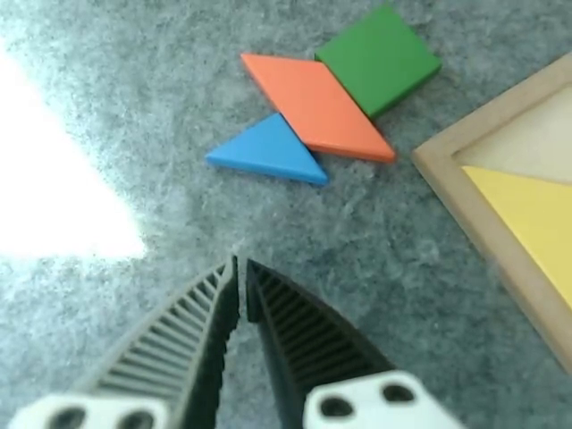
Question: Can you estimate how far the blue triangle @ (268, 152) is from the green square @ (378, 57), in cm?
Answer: 5.2 centimeters

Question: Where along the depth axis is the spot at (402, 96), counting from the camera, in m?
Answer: 0.144 meters

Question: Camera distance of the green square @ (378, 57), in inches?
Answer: 5.7 inches

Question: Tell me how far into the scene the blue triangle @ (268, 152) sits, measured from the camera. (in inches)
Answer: 5.5 inches

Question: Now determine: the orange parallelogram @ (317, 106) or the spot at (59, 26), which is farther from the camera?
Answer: the spot at (59, 26)

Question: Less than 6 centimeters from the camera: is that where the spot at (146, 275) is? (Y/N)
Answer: N

